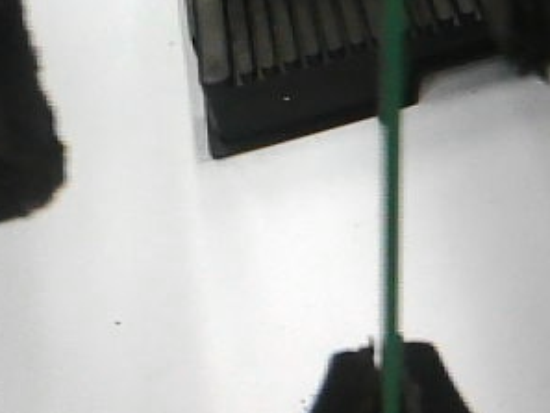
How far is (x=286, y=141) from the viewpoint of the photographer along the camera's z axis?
39.2cm

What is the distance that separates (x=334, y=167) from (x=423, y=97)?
50 millimetres

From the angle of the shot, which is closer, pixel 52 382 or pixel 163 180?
pixel 52 382

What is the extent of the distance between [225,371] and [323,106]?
117 mm

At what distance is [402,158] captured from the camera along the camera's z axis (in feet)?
1.225

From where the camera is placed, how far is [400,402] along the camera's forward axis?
0.097 m

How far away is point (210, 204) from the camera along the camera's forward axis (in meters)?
0.385

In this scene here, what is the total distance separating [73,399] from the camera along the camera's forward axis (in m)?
0.353

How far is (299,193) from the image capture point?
0.377 metres

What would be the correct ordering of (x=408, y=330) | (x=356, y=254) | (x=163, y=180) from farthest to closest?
(x=163, y=180) > (x=356, y=254) > (x=408, y=330)

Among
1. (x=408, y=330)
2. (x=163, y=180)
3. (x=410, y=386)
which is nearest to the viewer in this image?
(x=410, y=386)

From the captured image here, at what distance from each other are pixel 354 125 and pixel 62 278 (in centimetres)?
13.6

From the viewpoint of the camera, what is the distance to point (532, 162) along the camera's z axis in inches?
14.06

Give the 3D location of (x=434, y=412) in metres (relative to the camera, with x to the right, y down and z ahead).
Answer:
(0.016, 0.021, 0.093)

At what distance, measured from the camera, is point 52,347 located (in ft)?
1.206

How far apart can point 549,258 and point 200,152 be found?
0.156 m

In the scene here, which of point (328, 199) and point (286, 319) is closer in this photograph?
point (286, 319)

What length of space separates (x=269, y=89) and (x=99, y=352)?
0.123 metres

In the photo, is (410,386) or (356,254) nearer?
(410,386)

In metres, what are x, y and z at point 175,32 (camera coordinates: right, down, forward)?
(-0.048, -0.084, 0.443)

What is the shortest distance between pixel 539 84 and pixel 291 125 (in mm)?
107

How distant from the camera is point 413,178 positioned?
36.7cm

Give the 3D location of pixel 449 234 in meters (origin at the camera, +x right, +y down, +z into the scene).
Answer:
(0.067, 0.011, 0.350)
